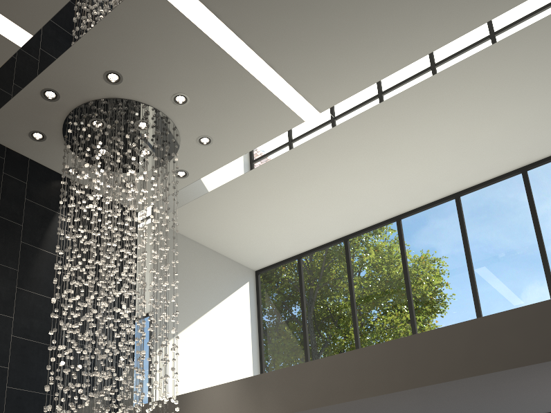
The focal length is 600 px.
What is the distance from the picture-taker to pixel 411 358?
5.36 m

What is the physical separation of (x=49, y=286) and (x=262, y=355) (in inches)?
153

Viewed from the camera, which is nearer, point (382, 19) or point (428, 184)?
point (382, 19)

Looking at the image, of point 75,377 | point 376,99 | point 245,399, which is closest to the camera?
point 75,377

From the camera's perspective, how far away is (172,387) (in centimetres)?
758

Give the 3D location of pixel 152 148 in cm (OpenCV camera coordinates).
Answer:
(-144, -66, 719)

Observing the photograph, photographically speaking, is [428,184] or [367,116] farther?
[428,184]

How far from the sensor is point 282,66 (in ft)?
20.6

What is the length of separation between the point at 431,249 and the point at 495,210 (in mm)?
929

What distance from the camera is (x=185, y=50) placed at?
6.01 meters

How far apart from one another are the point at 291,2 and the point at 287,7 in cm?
6

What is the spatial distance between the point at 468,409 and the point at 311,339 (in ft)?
10.4

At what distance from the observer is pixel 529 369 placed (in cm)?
483

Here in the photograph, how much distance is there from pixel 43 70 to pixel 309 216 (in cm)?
409

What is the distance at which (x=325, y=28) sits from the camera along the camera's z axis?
592 centimetres

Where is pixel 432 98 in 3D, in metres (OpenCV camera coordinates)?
(1.66, -1.11, 6.83)

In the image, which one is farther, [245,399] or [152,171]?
[152,171]

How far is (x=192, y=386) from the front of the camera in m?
7.89

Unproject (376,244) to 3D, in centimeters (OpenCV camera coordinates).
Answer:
(148, 57, 893)

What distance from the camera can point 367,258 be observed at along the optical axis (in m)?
8.93

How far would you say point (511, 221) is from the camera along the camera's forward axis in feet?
25.7

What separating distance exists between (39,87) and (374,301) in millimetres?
5104

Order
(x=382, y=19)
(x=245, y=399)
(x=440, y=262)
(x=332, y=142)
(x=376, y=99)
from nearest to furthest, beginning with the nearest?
(x=382, y=19), (x=245, y=399), (x=376, y=99), (x=332, y=142), (x=440, y=262)
